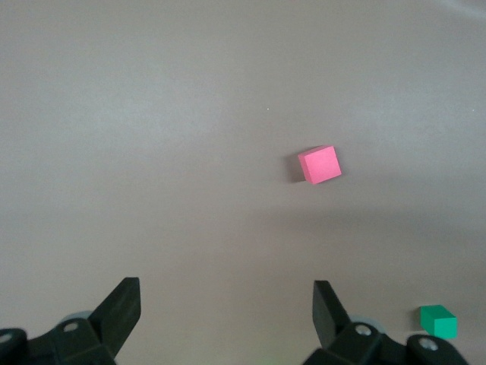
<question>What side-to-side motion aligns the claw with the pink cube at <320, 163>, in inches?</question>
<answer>6.0 right</answer>
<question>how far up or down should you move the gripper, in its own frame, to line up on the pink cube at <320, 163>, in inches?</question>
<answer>2.7 up</answer>
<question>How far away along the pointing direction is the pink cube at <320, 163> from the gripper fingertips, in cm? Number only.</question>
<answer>41.1</answer>
